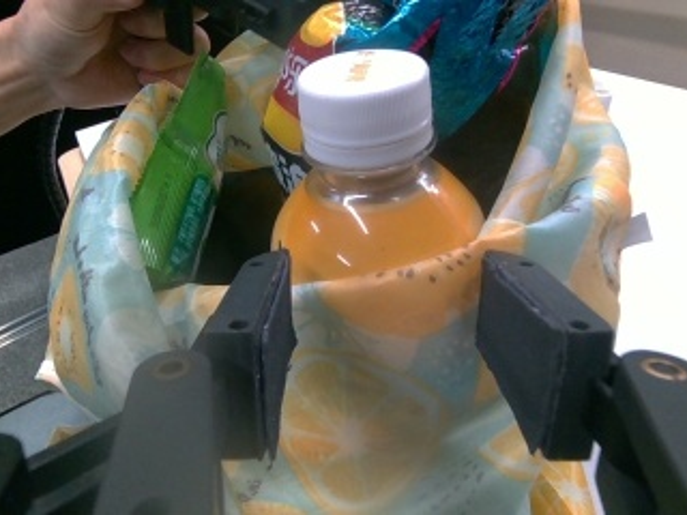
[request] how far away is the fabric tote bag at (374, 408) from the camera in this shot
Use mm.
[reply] 118mm.
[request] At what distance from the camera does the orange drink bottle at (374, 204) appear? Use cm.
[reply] 10.0cm.
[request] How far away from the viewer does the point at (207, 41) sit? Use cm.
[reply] 23.3cm.
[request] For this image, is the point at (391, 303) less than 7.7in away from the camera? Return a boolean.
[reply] True
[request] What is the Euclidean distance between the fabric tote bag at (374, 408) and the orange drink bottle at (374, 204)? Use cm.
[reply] 5.3cm.
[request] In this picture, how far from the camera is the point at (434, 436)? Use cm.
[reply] 11.8cm.
